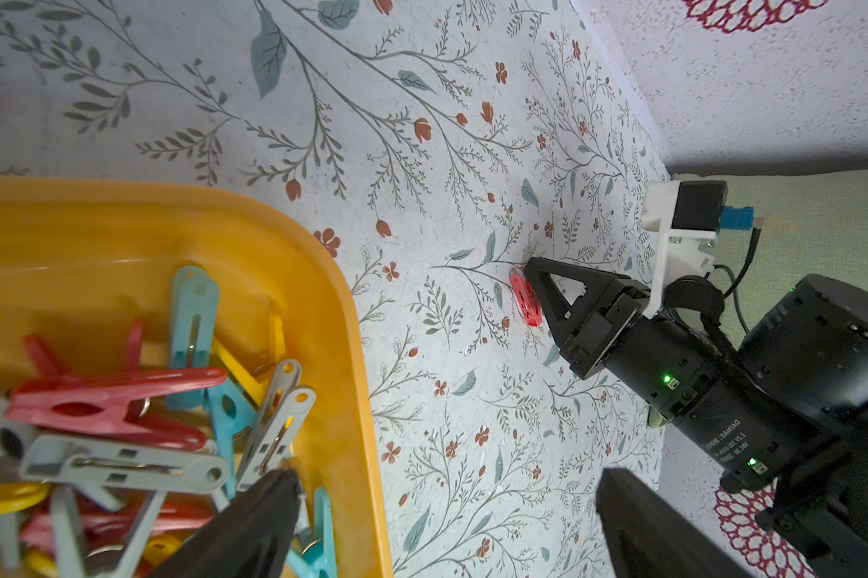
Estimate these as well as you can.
**If I wanted my jaws lined up with the teal clothespin at (315,565), how far would I slide sideways? Use cm.**
left by 7.1

**in my own camera frame should I move up or down so I'm pointing straight at the teal clothespin at (315,565)**
down

